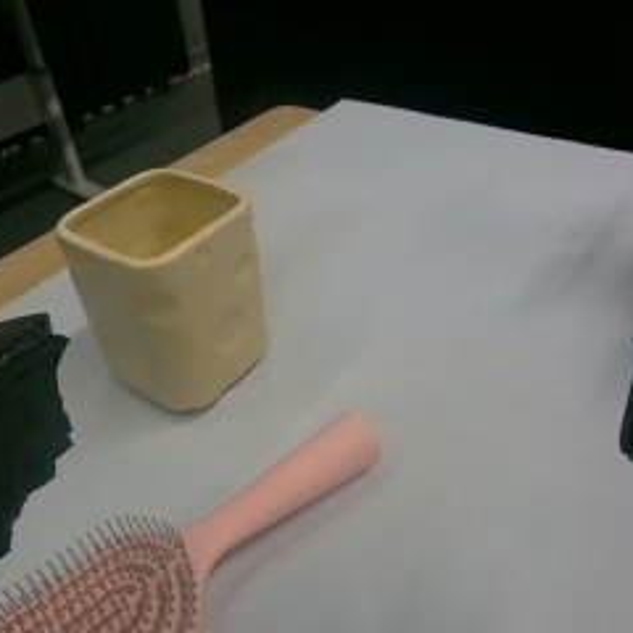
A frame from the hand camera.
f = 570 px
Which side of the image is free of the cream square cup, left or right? right
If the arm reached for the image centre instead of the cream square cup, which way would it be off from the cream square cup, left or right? right
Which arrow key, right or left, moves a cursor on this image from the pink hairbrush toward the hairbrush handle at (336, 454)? right
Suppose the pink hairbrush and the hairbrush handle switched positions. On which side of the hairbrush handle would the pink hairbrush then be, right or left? right
